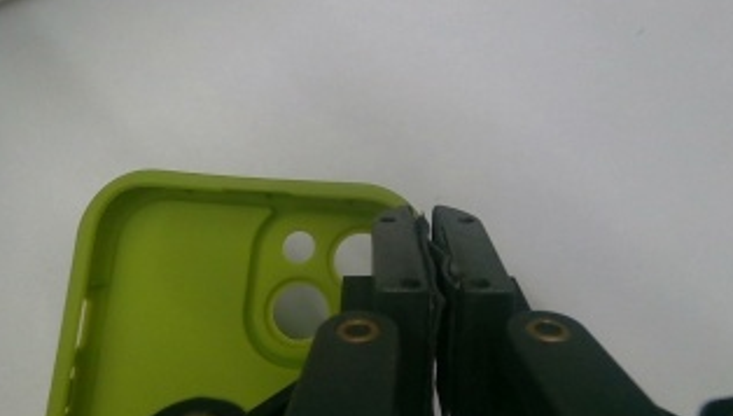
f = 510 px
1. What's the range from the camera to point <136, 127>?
Around 17.3 centimetres.
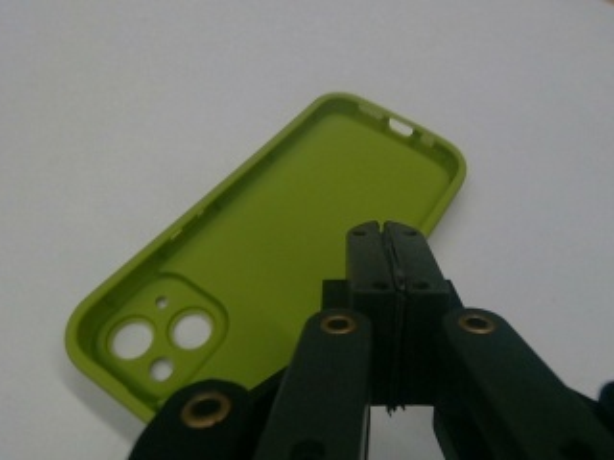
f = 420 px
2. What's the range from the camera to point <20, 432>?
Around 12.4 centimetres.
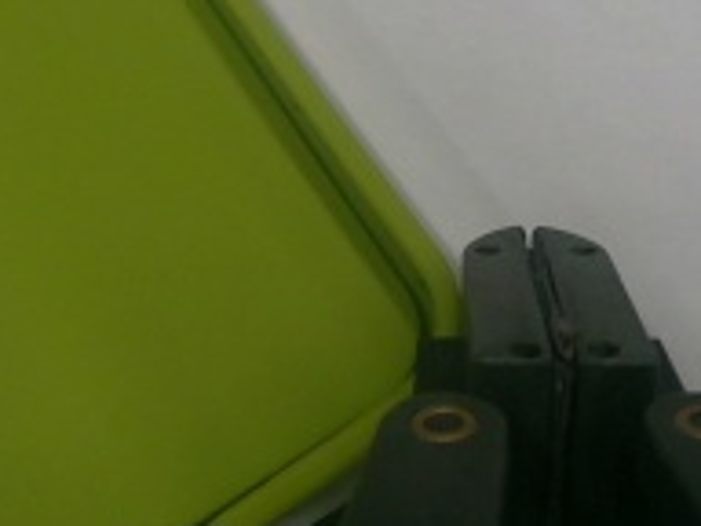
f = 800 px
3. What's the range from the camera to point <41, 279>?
Around 10.1 centimetres.
